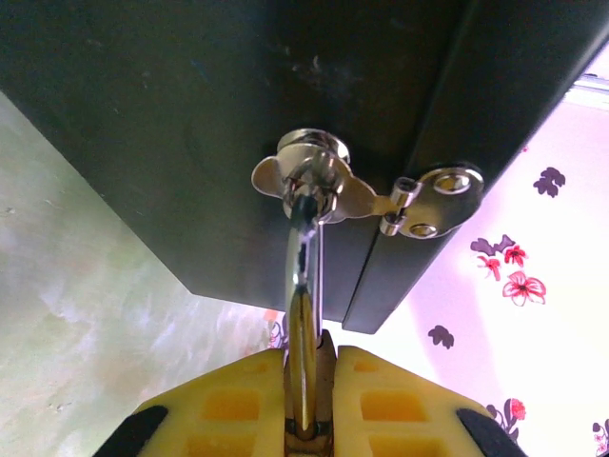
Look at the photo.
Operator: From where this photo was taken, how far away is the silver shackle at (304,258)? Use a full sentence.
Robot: Measured from the camera, the silver shackle at (304,258) is 0.060 meters away.
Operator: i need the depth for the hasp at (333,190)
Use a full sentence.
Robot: The z-distance from the camera to the hasp at (333,190) is 0.063 meters.
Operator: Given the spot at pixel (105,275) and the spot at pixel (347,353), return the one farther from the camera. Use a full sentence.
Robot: Seen from the camera, of the spot at pixel (105,275) and the spot at pixel (347,353) the further one is the spot at pixel (105,275).
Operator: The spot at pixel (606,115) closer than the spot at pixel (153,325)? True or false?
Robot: False
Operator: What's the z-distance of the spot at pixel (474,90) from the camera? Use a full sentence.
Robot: From the lens, the spot at pixel (474,90) is about 0.048 meters away.
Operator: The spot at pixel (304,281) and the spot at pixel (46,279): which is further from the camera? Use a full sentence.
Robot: Ranking the spot at pixel (304,281) and the spot at pixel (46,279) by depth, the farther comes out as the spot at pixel (46,279).
